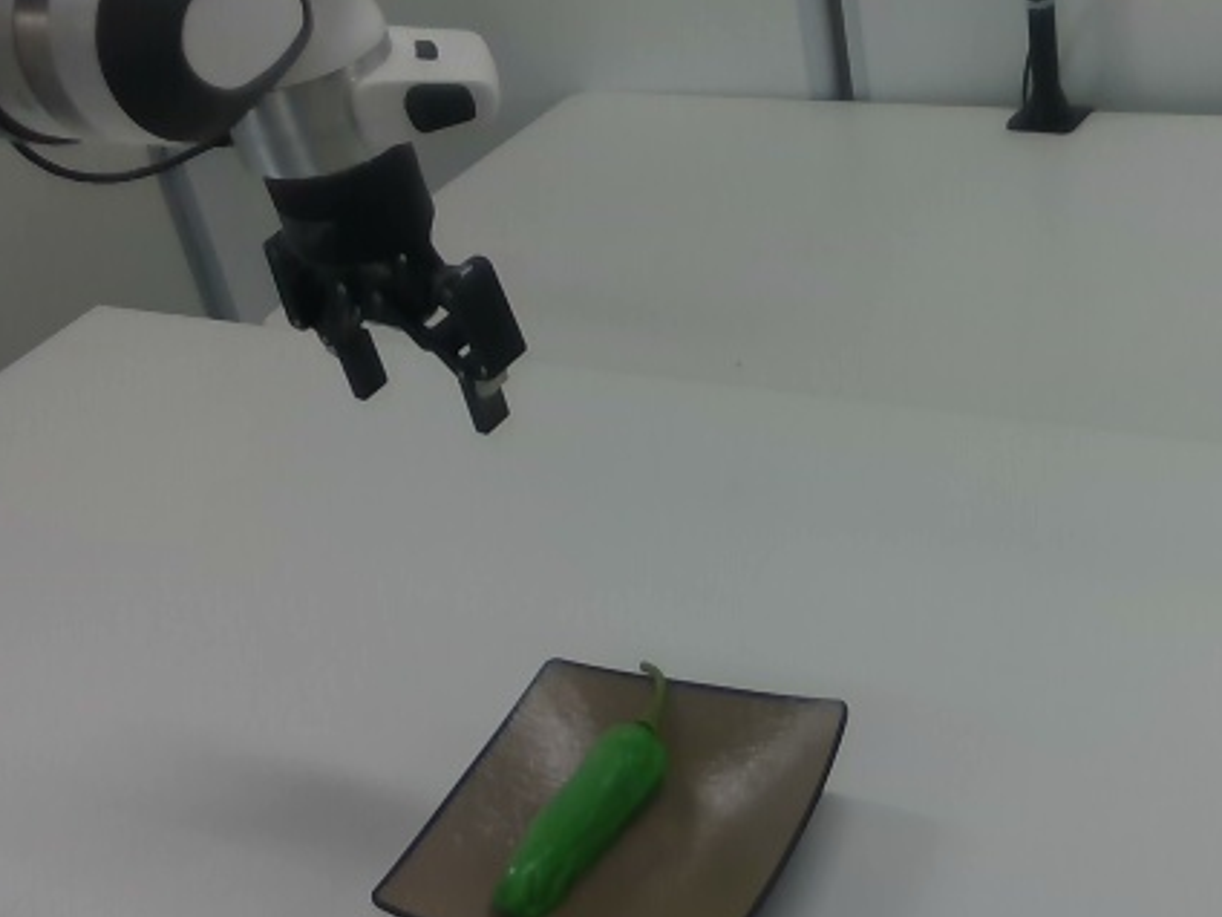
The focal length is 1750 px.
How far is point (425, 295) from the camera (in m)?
0.898
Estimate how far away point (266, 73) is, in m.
0.749
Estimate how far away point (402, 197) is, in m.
0.872
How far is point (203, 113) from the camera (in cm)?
73.5
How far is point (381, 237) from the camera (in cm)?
87.2
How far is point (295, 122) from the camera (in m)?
0.820
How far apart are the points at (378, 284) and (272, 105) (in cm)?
12.0
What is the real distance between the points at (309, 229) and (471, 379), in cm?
11.2
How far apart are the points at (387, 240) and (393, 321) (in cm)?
6.2
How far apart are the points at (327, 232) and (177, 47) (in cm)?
16.4
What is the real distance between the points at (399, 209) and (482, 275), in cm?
5.2
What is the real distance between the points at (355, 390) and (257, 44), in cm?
28.0
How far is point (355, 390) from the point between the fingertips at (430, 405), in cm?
4.7
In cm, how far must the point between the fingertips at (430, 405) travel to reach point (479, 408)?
5.3
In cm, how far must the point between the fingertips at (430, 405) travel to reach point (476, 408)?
5.4
